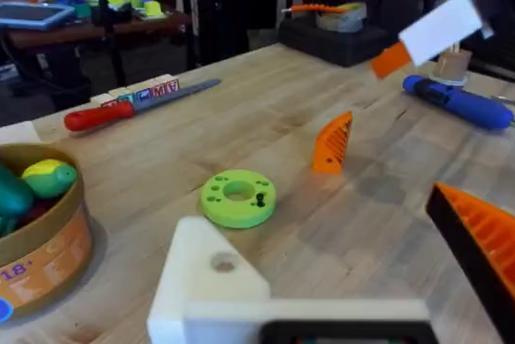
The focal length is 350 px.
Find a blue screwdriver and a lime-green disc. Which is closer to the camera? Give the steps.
Blue screwdriver: at (480, 110), depth ≈ 59.6 cm
Lime-green disc: at (238, 191), depth ≈ 43.1 cm
Depths: 43.1 < 59.6
Answer: lime-green disc
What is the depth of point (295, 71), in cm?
78.0
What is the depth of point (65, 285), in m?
0.30
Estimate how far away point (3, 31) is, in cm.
124.5
